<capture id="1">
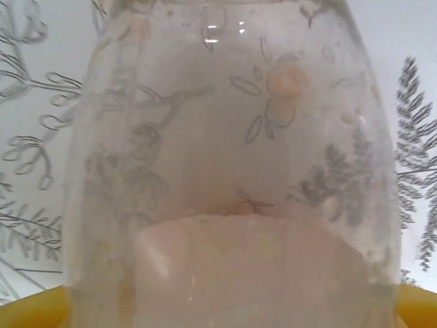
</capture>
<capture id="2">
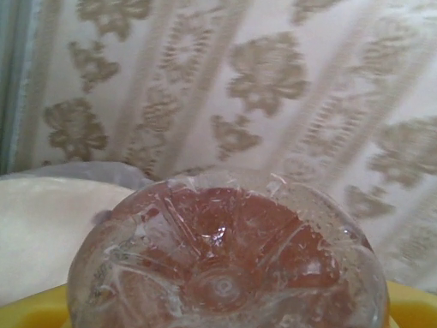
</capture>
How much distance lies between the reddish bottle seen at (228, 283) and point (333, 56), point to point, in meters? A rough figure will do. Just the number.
0.24
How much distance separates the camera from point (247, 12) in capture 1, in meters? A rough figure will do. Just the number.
0.10
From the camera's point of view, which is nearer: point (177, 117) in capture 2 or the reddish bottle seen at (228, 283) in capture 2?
reddish bottle seen at (228, 283) in capture 2
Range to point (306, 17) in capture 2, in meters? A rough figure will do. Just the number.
0.25
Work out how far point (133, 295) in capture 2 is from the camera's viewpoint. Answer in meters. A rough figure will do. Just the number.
0.06
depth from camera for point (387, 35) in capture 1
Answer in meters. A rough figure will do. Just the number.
0.10
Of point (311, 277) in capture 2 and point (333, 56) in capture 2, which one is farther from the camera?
point (333, 56) in capture 2
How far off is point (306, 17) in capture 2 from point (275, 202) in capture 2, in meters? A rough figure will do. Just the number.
0.22
